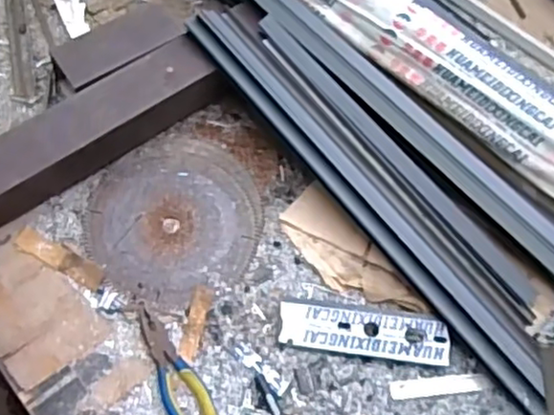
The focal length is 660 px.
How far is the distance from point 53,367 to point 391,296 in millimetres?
441

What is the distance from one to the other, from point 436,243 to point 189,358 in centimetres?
35.1

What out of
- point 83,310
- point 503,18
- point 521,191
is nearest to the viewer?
point 83,310

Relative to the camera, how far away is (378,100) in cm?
96.6

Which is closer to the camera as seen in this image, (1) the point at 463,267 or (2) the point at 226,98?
(1) the point at 463,267

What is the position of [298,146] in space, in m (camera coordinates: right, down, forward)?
(0.027, -0.083, 0.913)

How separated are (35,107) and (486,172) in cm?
65.9

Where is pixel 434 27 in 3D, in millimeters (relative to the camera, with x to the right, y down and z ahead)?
(222, -258, 969)

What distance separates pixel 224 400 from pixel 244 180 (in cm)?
31.5

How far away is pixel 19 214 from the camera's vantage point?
887 millimetres

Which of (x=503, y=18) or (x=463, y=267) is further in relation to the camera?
(x=503, y=18)

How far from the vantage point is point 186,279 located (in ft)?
2.919

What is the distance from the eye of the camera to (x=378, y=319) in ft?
2.863

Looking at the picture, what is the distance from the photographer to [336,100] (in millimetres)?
955

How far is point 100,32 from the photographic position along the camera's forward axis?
985 mm

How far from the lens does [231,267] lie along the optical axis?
909mm

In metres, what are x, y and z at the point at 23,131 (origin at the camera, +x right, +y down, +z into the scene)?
(-0.341, -0.102, 0.856)

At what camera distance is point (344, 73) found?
0.981 m

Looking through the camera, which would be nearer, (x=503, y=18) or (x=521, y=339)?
(x=521, y=339)

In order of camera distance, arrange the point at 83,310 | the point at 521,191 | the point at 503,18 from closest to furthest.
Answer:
the point at 83,310
the point at 521,191
the point at 503,18

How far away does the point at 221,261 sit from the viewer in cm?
91.1

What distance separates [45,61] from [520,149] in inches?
27.76

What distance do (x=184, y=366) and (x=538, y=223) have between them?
1.619 ft
